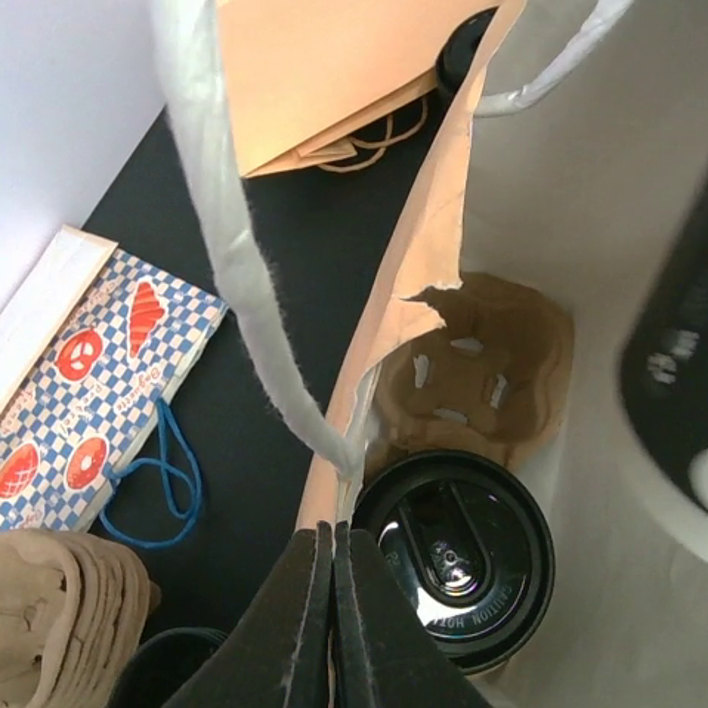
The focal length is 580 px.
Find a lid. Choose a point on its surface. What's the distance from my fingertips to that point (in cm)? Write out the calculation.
Where the fingertips would meet: pixel (333, 558), depth ≈ 9.6 cm
Lid: pixel (461, 531), depth ≈ 24.0 cm
Forward = object depth − fingertip depth = 24.0 − 9.6 = 14.4 cm
Right of the fingertips ≈ 5.4 cm
Down from the fingertips ≈ 3.9 cm
Total distance = √(forward² + right² + down²) = √(14.4² + 5.4² + 3.9²) = 15.9 cm
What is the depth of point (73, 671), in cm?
32.0
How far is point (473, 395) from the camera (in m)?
0.328
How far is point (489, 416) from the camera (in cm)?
32.3
